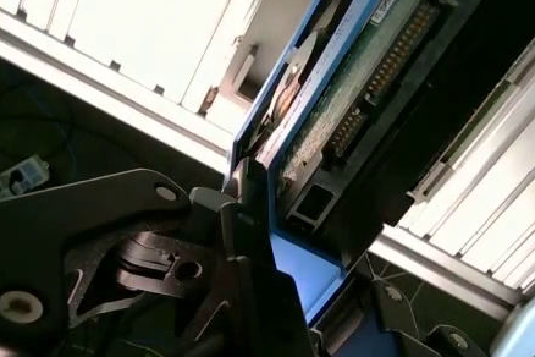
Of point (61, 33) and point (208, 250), point (208, 250) is higher.
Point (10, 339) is 36.2cm above the table.
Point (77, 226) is 33.4cm above the table.
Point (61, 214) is 33.2cm above the table.
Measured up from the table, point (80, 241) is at 33.6cm.
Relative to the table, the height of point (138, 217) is 32.2cm.
